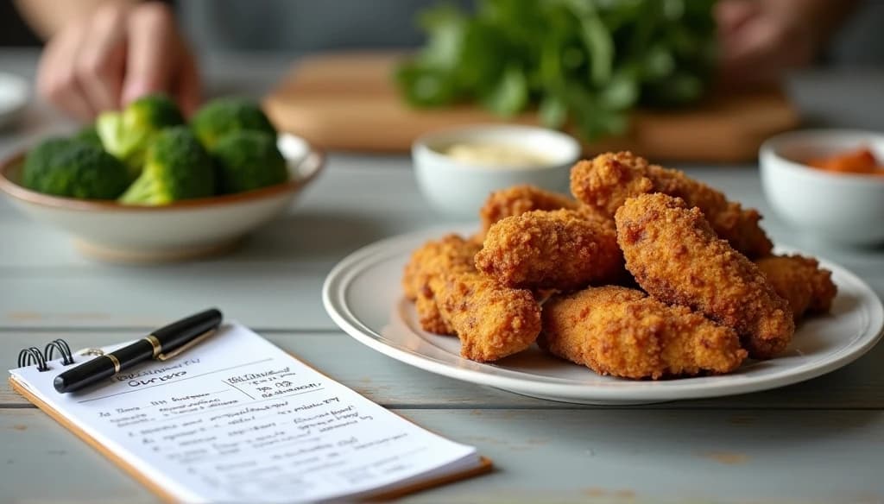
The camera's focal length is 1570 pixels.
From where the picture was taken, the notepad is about 66.2 cm away.
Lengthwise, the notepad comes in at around 20.2 cm.
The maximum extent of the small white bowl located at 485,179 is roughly 10.1 cm.
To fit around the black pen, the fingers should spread 1.0 cm.
